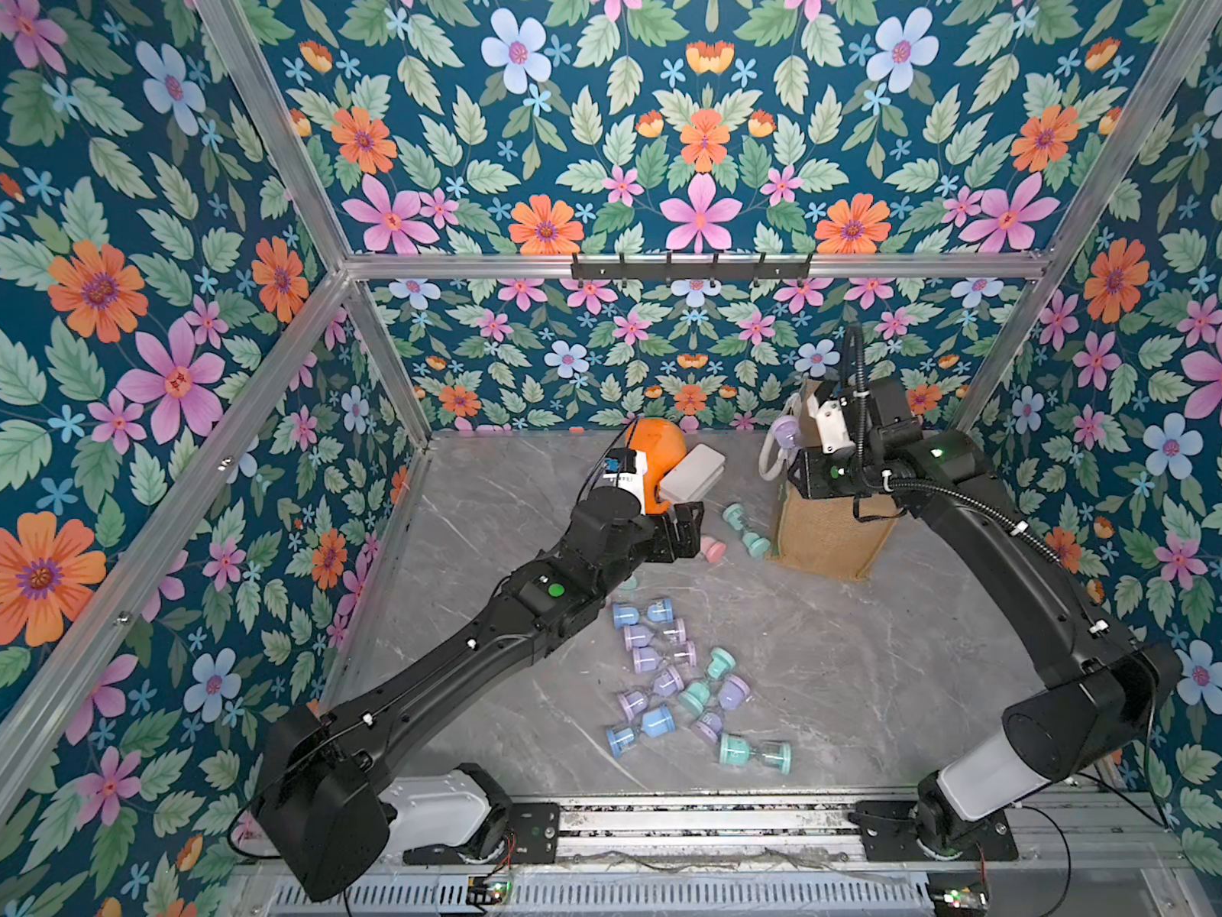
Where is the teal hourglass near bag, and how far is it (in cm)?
(733, 513), 105.0 cm
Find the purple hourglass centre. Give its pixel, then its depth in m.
(633, 702), 0.832 m
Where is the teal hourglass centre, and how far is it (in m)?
(722, 661), 0.883 m
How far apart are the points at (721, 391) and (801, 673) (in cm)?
58.6
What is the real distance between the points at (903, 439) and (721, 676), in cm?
48.0
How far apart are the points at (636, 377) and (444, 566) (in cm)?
52.5
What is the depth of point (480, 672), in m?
0.483
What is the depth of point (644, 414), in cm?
122.6
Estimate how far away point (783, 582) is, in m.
1.003
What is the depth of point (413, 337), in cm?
107.2
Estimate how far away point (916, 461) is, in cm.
52.5
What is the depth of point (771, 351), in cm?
110.4
